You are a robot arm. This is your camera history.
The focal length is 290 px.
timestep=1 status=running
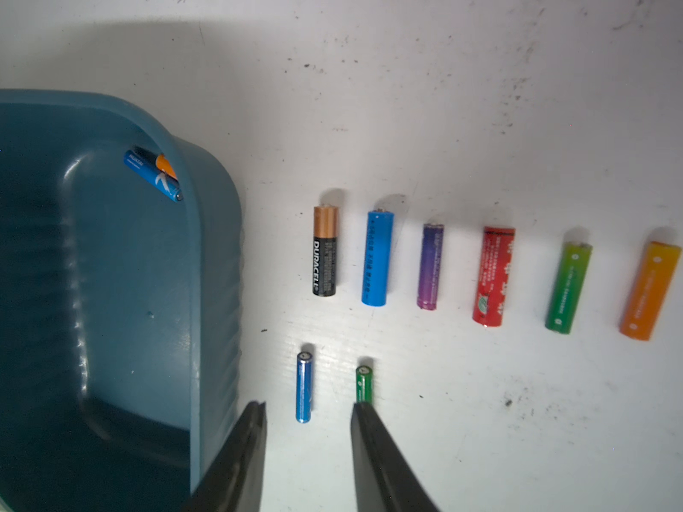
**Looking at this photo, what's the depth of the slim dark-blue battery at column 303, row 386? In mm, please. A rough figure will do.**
~184 mm.

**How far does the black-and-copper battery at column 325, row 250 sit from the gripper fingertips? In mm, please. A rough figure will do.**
~85 mm.

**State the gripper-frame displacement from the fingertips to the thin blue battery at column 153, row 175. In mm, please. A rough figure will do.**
92 mm to the left, 50 mm up and 115 mm forward.

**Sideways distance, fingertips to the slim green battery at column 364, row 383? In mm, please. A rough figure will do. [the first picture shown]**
37 mm to the right.

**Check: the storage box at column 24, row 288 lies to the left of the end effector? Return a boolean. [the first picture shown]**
True

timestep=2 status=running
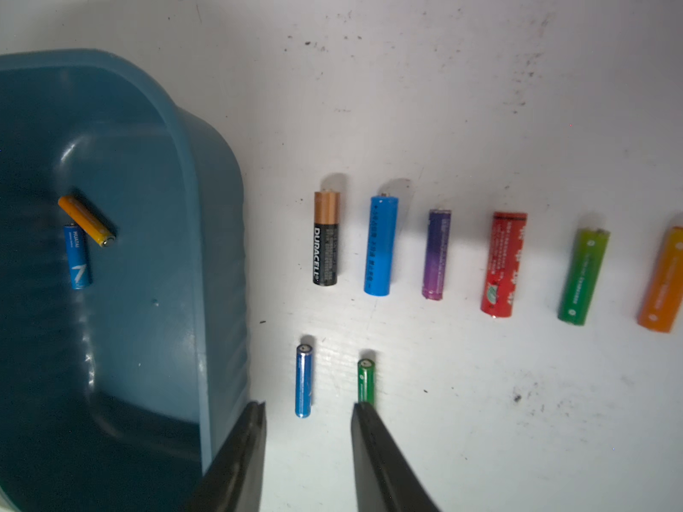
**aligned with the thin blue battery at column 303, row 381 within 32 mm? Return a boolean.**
False

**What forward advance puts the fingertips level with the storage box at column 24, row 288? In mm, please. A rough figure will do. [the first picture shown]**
~102 mm.

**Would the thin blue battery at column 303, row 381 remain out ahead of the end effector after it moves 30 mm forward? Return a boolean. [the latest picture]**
True

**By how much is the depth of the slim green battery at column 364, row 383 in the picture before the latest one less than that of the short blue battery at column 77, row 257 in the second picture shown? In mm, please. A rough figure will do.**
27 mm.

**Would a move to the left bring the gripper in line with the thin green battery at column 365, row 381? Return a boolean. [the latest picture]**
False

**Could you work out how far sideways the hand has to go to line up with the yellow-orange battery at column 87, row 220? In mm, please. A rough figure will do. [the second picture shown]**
144 mm to the left.

